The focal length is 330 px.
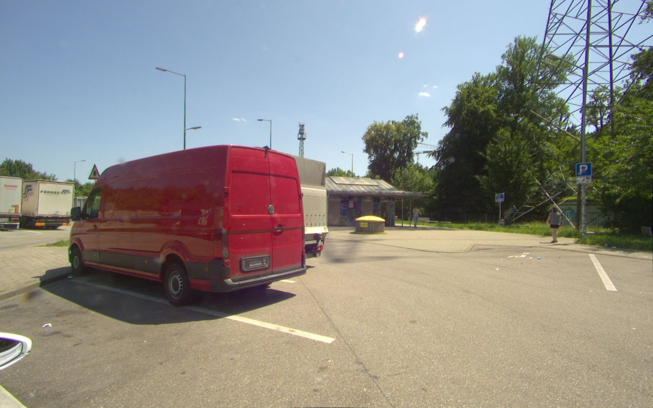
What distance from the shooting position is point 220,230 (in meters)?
4.88

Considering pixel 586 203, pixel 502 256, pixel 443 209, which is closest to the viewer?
pixel 502 256

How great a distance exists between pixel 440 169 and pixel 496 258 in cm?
4595

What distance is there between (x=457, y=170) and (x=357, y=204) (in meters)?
26.1

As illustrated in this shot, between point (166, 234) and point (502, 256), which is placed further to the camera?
point (502, 256)

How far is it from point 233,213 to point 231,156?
0.82m

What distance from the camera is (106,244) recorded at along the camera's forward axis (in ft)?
23.3

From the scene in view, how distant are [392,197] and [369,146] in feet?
118

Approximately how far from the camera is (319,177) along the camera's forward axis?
9325 millimetres

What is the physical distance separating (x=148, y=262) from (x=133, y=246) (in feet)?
2.03

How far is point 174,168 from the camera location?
18.8 ft

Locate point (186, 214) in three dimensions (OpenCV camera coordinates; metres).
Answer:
(-2.26, 0.06, 5.38)

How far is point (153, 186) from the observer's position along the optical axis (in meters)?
6.05

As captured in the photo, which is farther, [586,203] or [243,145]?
[586,203]

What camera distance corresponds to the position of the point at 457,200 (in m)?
54.4

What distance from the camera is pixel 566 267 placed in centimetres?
923

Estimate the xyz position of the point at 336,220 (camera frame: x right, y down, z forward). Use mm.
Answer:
(837, 833, 29215)

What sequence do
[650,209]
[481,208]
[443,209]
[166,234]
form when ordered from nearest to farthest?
1. [166,234]
2. [650,209]
3. [481,208]
4. [443,209]

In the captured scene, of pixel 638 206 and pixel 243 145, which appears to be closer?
pixel 243 145

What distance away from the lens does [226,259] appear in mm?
4818

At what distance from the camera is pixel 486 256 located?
38.2ft

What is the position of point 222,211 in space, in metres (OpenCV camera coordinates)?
(-1.52, 0.03, 4.87)

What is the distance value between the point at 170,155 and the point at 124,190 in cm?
168
